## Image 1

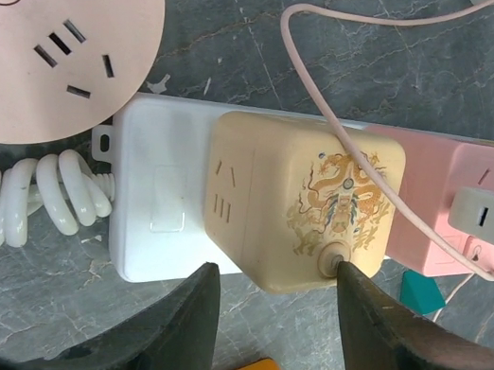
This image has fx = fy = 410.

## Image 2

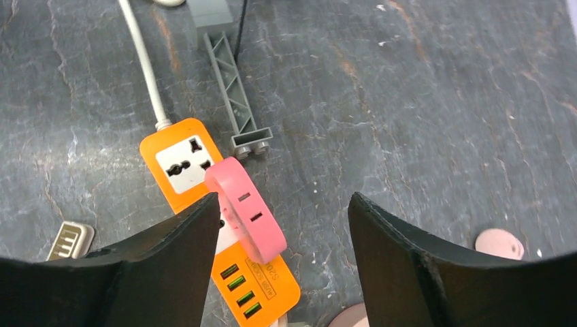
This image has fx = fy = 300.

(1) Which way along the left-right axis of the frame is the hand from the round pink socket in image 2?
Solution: Left
